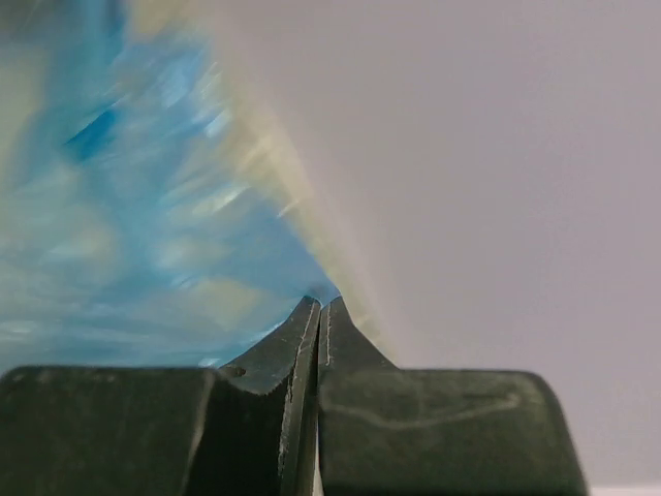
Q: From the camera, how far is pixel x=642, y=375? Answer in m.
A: roughly 0.541 m
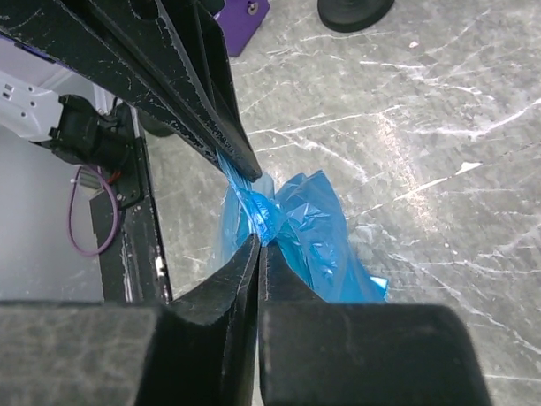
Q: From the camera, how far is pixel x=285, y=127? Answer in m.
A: roughly 0.489 m
